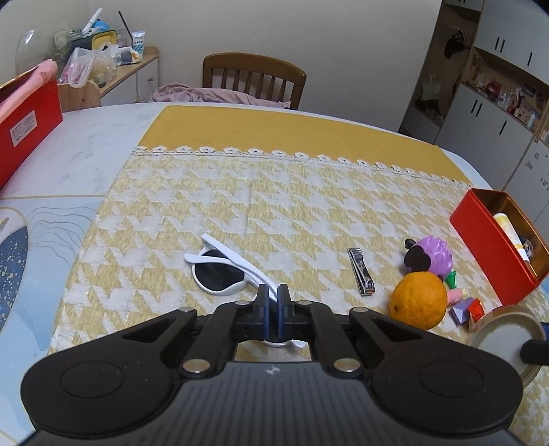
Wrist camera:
distance from the surface at [325, 141] to the surface at [461, 130] is roughly 94.4in
Of the surface at [385, 340] and the surface at [325, 141], the lower depth value goes to the surface at [385, 340].
The surface at [91, 209] has a depth from the camera of 9.5in.
